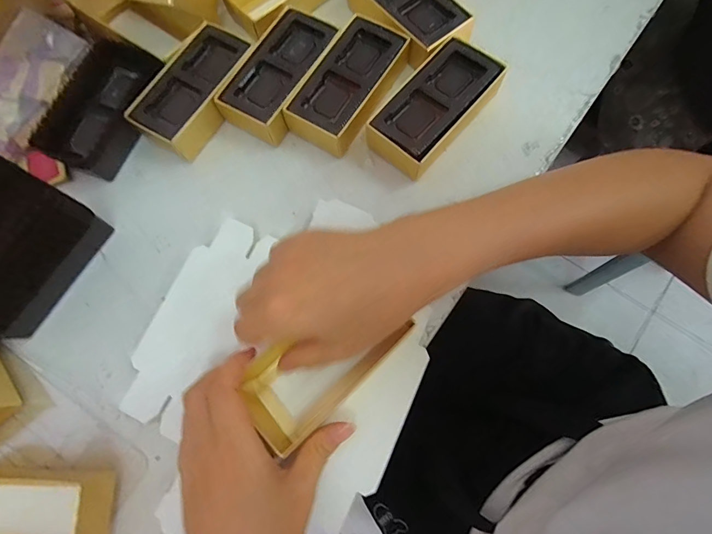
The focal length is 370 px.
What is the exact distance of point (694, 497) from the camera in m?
0.20

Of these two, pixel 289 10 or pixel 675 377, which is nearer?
pixel 289 10

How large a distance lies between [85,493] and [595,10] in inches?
21.92

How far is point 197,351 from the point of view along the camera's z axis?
27.0cm

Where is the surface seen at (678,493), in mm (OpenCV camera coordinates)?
(181, 127, 207)

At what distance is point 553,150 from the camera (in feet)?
1.02

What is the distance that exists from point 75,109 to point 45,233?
0.418 ft

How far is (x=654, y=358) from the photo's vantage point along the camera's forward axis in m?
0.83

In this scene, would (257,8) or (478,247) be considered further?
(257,8)

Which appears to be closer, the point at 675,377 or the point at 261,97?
the point at 261,97

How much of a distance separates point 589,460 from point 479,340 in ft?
0.49

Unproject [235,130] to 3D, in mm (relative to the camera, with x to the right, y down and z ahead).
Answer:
(-108, -123, 331)

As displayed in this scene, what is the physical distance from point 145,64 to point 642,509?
1.641 ft

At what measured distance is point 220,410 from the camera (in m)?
0.21

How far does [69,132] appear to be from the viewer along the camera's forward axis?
31.3 cm

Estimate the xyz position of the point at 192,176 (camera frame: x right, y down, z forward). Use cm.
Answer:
(-14.1, -7.8, 31.9)

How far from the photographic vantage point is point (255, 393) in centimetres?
25.4

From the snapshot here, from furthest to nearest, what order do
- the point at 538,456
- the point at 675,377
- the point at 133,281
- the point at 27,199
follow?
1. the point at 675,377
2. the point at 538,456
3. the point at 133,281
4. the point at 27,199

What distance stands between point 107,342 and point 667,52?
754 mm

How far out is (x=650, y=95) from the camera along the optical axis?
0.52 meters

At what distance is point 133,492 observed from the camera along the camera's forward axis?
0.26 meters

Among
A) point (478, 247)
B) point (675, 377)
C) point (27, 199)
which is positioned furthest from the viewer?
point (675, 377)

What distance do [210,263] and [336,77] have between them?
0.18 metres
